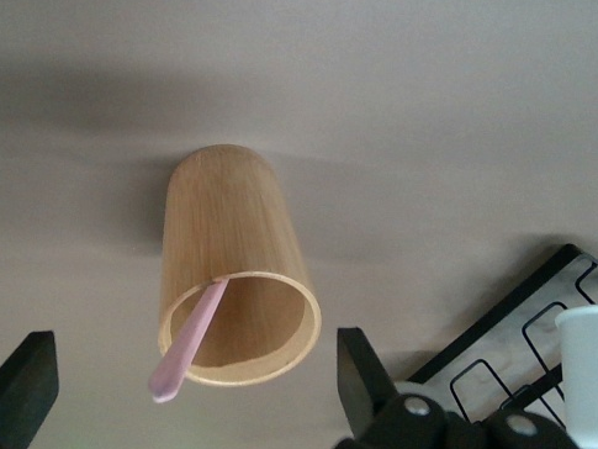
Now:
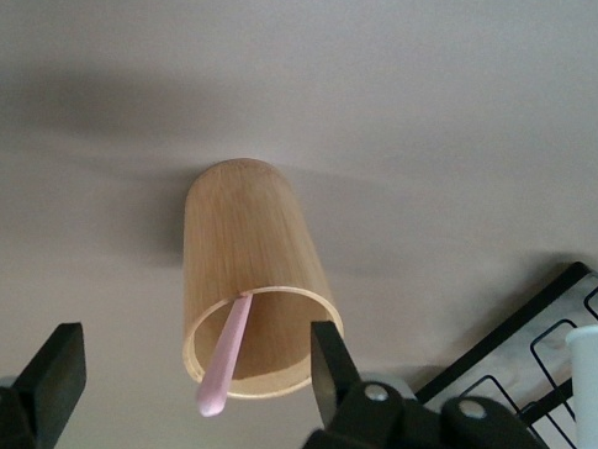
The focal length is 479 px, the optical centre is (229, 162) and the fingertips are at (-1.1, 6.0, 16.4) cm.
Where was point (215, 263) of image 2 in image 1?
[190, 249]
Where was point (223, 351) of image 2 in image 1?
[183, 339]
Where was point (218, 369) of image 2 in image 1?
[175, 357]
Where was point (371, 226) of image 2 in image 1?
[358, 211]
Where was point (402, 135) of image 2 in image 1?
[390, 120]
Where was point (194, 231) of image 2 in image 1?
[172, 218]
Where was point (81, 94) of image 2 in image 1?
[65, 84]
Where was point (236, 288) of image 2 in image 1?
[209, 273]
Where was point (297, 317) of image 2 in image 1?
[279, 304]
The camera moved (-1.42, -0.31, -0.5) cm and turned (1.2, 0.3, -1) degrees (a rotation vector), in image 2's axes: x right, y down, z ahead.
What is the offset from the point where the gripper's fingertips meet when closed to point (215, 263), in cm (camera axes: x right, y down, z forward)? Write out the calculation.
Same point in image 1: (190, 249)
Lens distortion: small
Corrected for the turn = (190, 249) rotated by (-1.2, -0.3, 1) degrees = (186, 259)
Disparity in x = 186 - 215 = -29 px
Pixels from centre = 186 - 229 = -43 px
Depth = (focal length · move right - pixels from centre · move ahead) / disparity = (479 · (-1.42) - (-43) · (-0.5)) / (-29) = (-680.18 - 21.5) / (-29) = -701.68 / (-29) = 24.2 cm
Right of the camera = (x - centre x) · depth / focal length = (215 - 229) · 24.2 / 479 = -0.7 cm
Down from the camera = (y - centre y) · depth / focal length = (263 - 162) · 24.2 / 479 = 5.1 cm
Offset = (right, down, depth) - fingertips = (-0.7, 5.1, 24.2) - (-1.1, 6.0, 16.4) = (0.4, -0.9, 7.8) cm
Between the fingers? no
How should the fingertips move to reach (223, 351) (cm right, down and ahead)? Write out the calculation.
Same point in image 1: (183, 339)
Lens distortion: small
Corrected for the turn = (183, 339) rotated by (-1.2, -0.3, 1) degrees = (177, 350)
Disparity in x = 177 - 223 = -46 px
Pixels from centre = 177 - 229 = -52 px
Depth = (focal length · move right - pixels from centre · move ahead) / disparity = (479 · (-1.42) - (-52) · (-0.5)) / (-46) = (-680.18 - 26) / (-46) = -706.18 / (-46) = 15.4 cm
Right of the camera = (x - centre x) · depth / focal length = (223 - 229) · 15.4 / 479 = -0.2 cm
Down from the camera = (y - centre y) · depth / focal length = (351 - 162) · 15.4 / 479 = 6.1 cm
Offset = (right, down, depth) - fingertips = (-0.2, 6.1, 15.4) - (-1.1, 6.0, 16.4) = (0.9, 0.1, -1.0) cm
Between the fingers? yes
